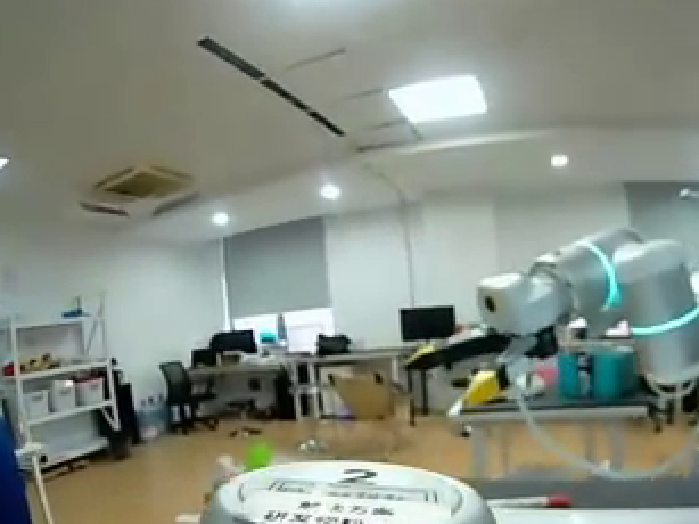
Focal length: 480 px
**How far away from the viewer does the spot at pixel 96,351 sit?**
Approx. 180.9 in

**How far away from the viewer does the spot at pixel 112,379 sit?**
Approx. 177.0 in

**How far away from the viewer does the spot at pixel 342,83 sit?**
Approx. 120.2 in

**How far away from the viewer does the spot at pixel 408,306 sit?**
Approx. 209.5 in

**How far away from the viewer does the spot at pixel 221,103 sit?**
Approx. 121.3 in

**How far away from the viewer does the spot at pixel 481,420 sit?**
Approx. 58.8 in

